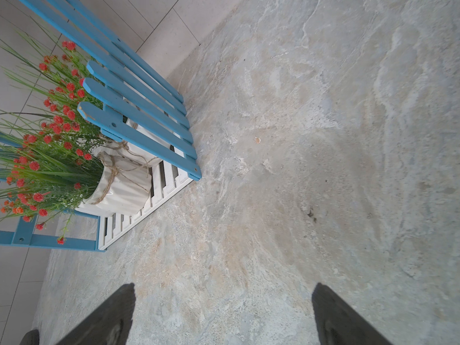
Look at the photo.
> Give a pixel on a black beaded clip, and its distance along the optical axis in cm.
This image doesn't seem to have a black beaded clip in it.
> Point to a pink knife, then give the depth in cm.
No pink knife in view, so I can't say.
